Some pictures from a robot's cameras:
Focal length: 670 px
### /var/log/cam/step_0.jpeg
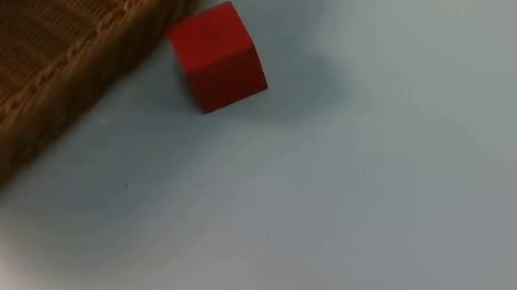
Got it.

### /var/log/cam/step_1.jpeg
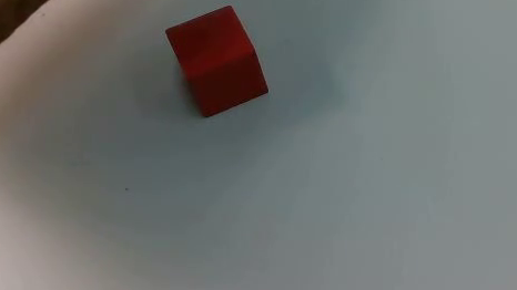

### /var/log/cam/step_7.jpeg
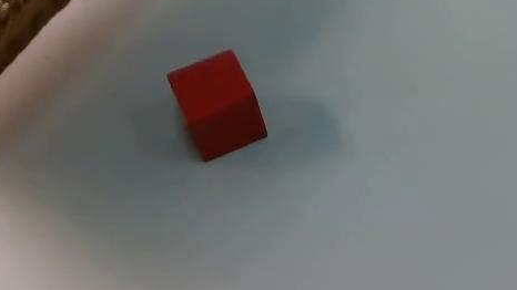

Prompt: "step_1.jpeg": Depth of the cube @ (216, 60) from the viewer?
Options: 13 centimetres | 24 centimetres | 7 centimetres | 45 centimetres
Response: 45 centimetres

